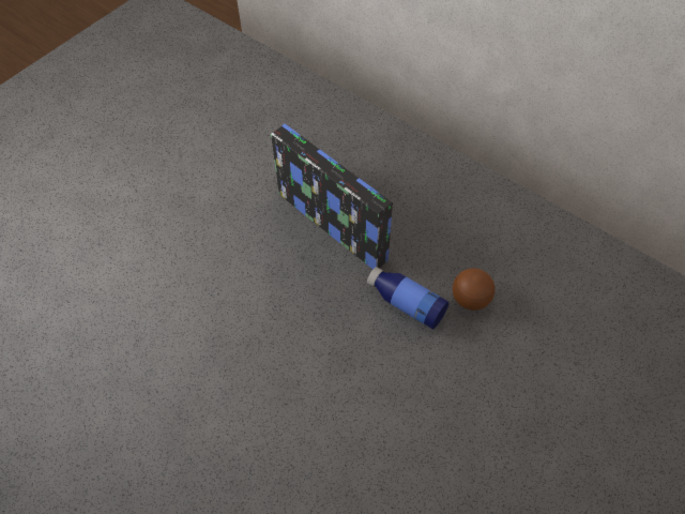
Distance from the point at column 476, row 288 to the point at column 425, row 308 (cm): 8
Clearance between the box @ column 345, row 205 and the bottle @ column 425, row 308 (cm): 1
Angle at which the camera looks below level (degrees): 56
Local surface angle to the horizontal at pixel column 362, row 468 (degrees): 0
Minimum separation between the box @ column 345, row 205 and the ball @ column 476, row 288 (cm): 12
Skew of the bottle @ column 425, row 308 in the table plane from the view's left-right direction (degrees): 36
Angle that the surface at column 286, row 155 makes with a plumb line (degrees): 0
